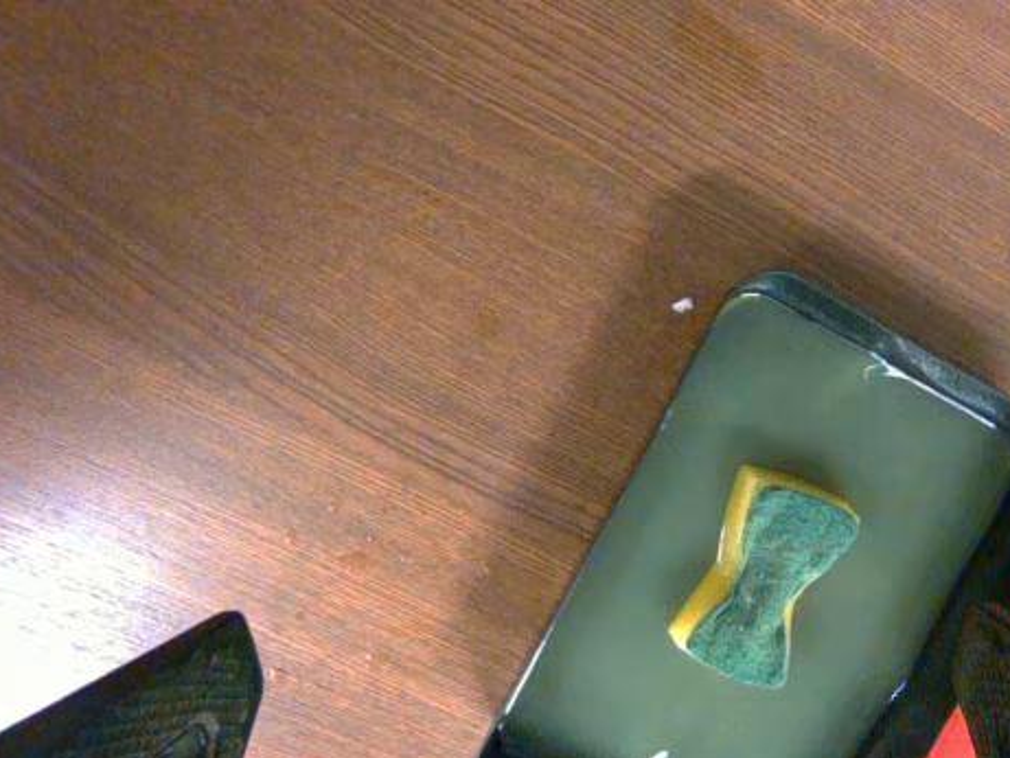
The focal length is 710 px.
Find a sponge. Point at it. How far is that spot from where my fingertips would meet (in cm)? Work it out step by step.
Where the fingertips would meet: pixel (606, 647), depth ≈ 9.5 cm
Sponge: pixel (789, 524), depth ≈ 32.3 cm
Forward = object depth - fingertip depth = 32.3 - 9.5 = 22.8 cm
Right of the fingertips ≈ 8.1 cm
Down from the fingertips ≈ 2.5 cm
Distance = √(forward² + right² + down²) = √(22.8² + 8.1² + 2.5²) = 24.3 cm
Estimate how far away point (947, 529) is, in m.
0.356
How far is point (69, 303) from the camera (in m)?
0.319
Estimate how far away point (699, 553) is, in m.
0.349
